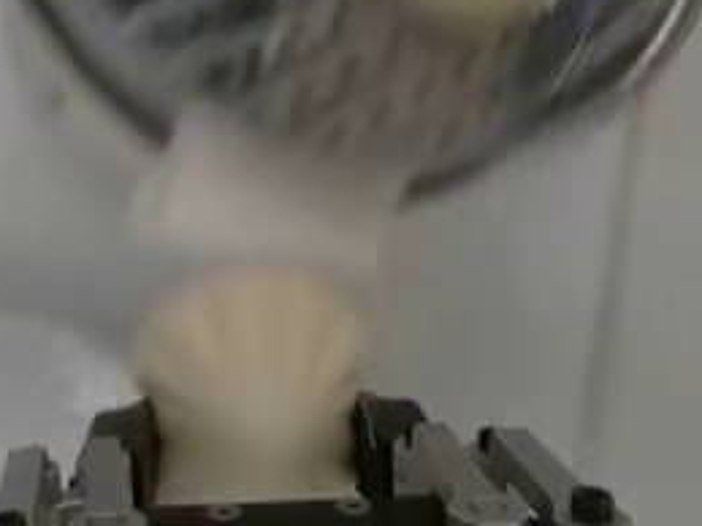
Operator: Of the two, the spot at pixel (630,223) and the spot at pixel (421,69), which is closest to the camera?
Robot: the spot at pixel (421,69)
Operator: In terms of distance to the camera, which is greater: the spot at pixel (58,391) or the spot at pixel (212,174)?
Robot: the spot at pixel (58,391)
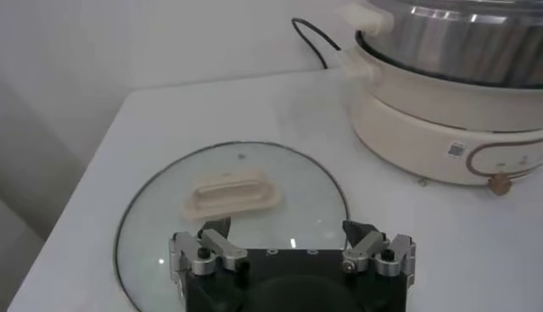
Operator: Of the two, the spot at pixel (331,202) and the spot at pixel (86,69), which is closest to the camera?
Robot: the spot at pixel (331,202)
